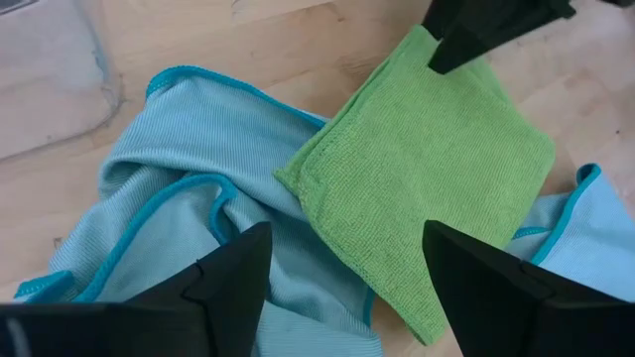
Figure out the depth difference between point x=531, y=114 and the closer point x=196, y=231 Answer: 16.8 cm
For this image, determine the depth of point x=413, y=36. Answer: 23.9 cm
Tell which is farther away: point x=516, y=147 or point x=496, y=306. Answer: Point x=516, y=147
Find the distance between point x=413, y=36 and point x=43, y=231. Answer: 25.8 cm
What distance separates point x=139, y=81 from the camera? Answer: 18.3 cm
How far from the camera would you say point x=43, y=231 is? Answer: 15.3 cm
